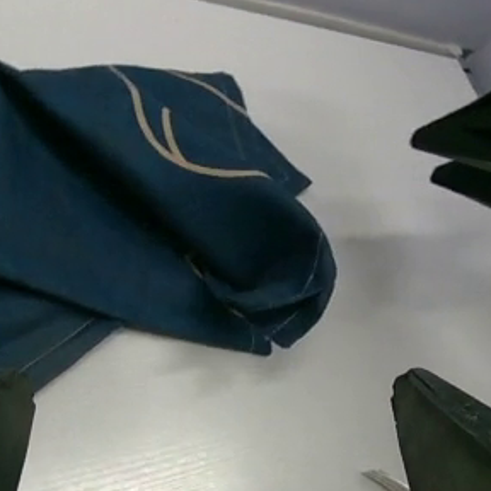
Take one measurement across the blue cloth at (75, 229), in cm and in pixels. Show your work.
Physical size: about 18.0 cm
Endpoints: (53, 73), (92, 346)
Apparent size = sqrt((92 - 53)^2 + (346 - 73)^2) = 276 px
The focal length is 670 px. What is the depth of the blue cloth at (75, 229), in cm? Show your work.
Depth = focal length * physical size / apparent size = 670 * 18.0 / 276 = 43.7 cm
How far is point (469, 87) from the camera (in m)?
0.875
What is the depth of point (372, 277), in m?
0.595
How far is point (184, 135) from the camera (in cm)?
45.7
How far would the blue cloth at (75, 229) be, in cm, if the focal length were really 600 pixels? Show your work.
Depth = focal length * physical size / apparent size = 600 * 18.0 / 276 = 39.1 cm
